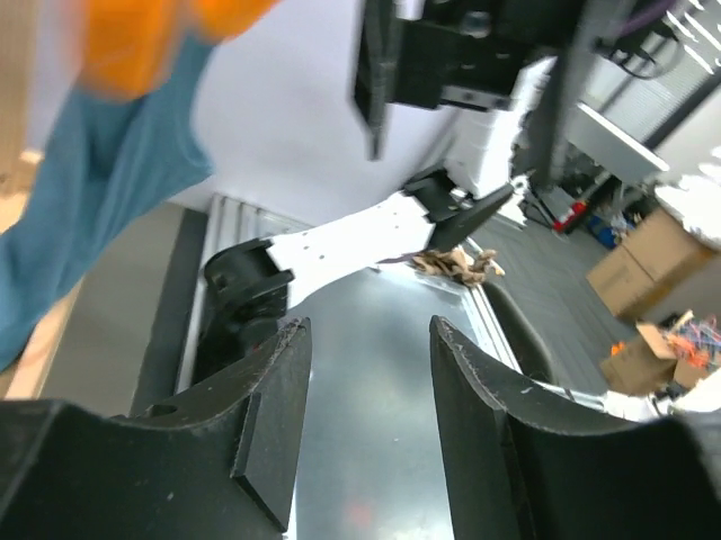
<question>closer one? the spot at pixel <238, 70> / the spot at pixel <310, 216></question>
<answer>spot at pixel <238, 70></answer>
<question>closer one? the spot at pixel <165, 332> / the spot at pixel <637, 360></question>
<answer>spot at pixel <165, 332></answer>
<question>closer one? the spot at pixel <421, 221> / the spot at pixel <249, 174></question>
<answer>spot at pixel <421, 221></answer>
